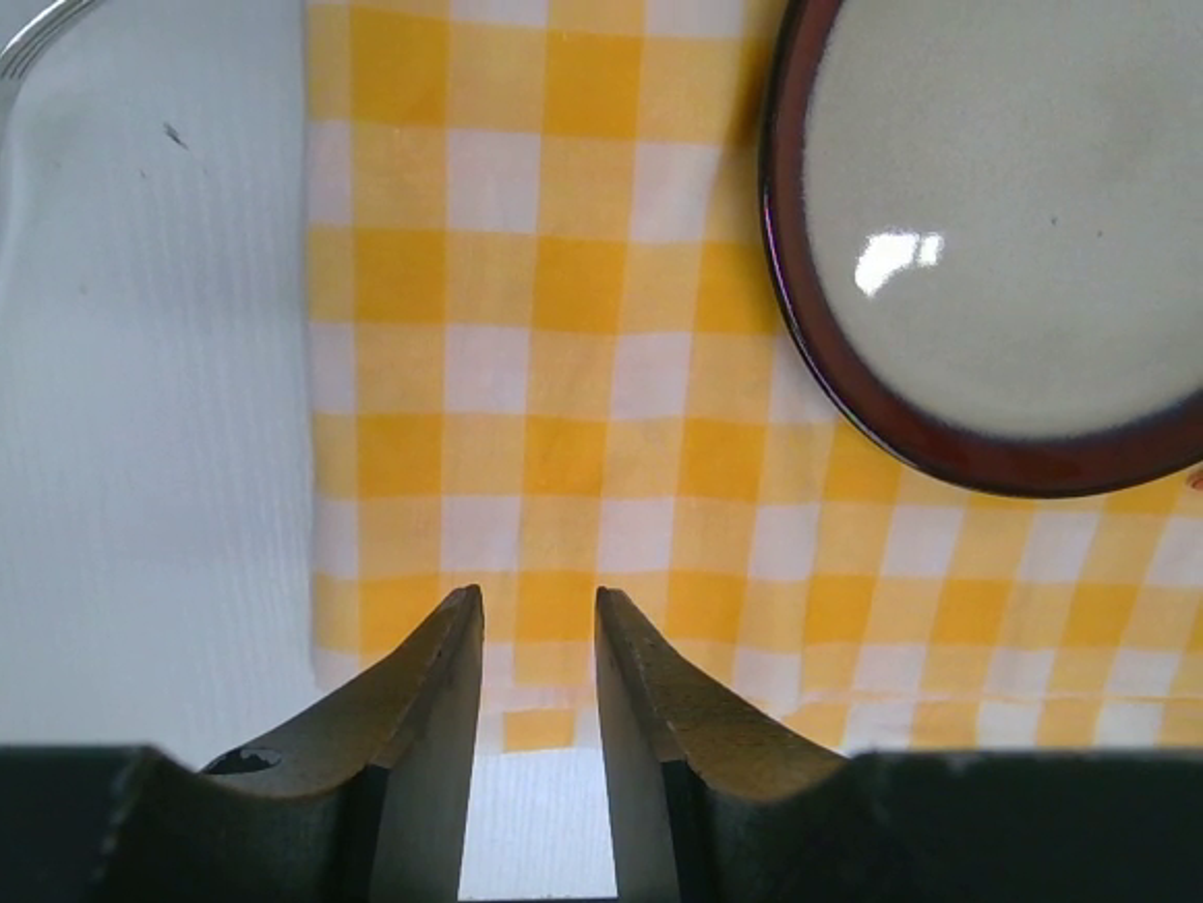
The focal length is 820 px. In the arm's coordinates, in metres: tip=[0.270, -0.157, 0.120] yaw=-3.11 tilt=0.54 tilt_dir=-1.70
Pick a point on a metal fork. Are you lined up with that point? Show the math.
Metal fork: at (9, 71)
Going straight down, the gripper lands at: (508, 451)
Gap right in the picture ~ -0.123 m
Gap up in the picture ~ 0.102 m
Picture right, in the arm's axes = (cos(yaw), sin(yaw)) = (cos(-3.11), sin(-3.11)) = (-1.000, -0.032)
Picture up, in the arm's axes = (-sin(yaw), cos(yaw)) = (0.032, -1.000)
Move = gap right * picture right + gap up * picture up = -0.123 * (-1.000, -0.032) + 0.102 * (0.032, -1.000) = (0.126, -0.098) m
New position = tip + move = (0.270, -0.157) + (0.126, -0.098) = (0.396, -0.255) m
Length of the move = sqrt(0.126**2 + (-0.098)**2) = 0.160 m
Lined up (within 0.02 m)? 0.160 >= 0.02, so no
